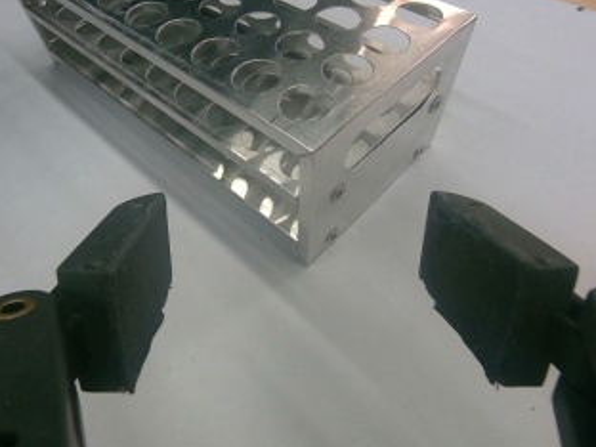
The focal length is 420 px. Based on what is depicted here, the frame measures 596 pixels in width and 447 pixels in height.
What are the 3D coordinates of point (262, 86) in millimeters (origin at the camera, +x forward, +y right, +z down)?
(150, -13, -49)

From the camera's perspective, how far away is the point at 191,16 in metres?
0.175

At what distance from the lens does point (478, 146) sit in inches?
9.11

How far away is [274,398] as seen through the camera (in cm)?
15.8

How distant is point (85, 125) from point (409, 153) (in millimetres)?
191

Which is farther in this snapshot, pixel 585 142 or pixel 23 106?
pixel 23 106

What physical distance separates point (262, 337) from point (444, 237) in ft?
0.329

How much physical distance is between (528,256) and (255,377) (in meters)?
0.118

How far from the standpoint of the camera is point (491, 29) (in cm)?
29.2

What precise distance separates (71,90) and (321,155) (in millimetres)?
214

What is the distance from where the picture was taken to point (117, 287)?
6.9 centimetres

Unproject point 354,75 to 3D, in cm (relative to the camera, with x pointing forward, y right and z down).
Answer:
(15.1, 2.0, -5.3)

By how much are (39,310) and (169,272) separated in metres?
0.036

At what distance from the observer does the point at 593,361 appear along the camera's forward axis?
0.208 ft

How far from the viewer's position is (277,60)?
0.156m

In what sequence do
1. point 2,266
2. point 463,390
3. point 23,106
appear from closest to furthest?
point 463,390, point 2,266, point 23,106

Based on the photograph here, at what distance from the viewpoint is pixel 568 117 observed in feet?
0.796

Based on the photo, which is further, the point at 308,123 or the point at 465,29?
the point at 465,29

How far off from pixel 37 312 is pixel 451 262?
81 mm

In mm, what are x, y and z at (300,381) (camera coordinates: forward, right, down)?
(162, 1, 61)

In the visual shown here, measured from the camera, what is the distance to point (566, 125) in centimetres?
23.9

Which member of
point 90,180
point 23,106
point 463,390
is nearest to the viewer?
point 463,390
